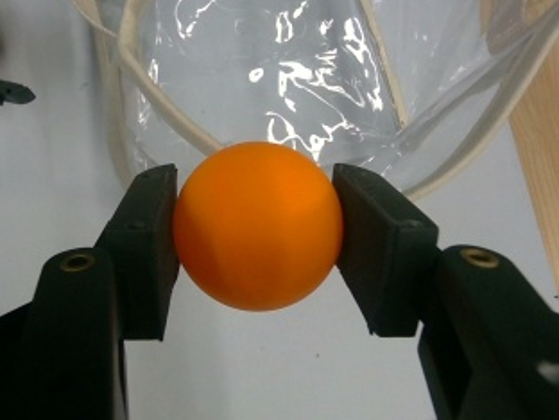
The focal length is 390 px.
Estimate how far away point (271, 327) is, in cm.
32.1
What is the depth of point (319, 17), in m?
0.353
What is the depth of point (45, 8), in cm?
36.1
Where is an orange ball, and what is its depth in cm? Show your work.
Position in the image: (257, 223)
Edge pixels: (174, 226), (341, 226)
Size in the image = 341 − 174 = 167 px
Real size ≈ 3.9 cm
Depth = focal length × real size ÷ size in the image = 390 × 3.9 ÷ 167 = 9.1 cm
